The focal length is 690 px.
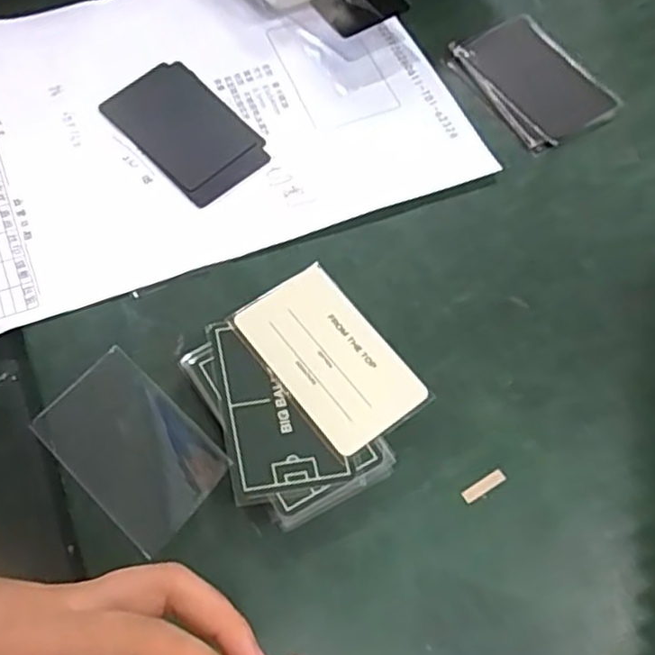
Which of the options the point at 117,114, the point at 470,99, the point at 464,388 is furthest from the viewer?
the point at 470,99

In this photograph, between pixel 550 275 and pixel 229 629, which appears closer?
pixel 229 629

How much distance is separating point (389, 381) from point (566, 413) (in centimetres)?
9.0

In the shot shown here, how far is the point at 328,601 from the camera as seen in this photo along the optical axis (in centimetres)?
30.3

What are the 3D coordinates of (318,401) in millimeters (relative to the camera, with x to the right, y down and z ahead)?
(-6, 34, 321)

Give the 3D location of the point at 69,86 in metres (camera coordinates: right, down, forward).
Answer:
(-0.155, -0.145, 0.394)

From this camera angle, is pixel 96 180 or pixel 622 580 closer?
pixel 622 580

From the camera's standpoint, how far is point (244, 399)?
1.033 feet

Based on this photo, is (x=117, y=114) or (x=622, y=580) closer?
(x=622, y=580)

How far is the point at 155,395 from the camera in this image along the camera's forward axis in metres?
0.322

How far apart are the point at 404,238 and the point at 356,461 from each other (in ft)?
0.430

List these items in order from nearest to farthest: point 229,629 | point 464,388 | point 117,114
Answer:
1. point 229,629
2. point 464,388
3. point 117,114

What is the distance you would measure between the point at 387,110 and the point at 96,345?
22.2 cm

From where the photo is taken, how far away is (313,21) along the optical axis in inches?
17.57

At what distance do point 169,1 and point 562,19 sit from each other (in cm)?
25.2

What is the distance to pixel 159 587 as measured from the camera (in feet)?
0.784

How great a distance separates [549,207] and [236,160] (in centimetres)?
17.3

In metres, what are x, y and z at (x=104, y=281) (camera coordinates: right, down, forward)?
(-0.118, -0.024, 0.346)

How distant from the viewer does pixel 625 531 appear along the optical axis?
0.336 meters

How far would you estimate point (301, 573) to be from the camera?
306 millimetres

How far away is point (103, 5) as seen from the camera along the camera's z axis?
42.4cm

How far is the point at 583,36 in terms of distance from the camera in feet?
1.548

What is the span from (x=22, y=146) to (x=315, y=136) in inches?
6.66
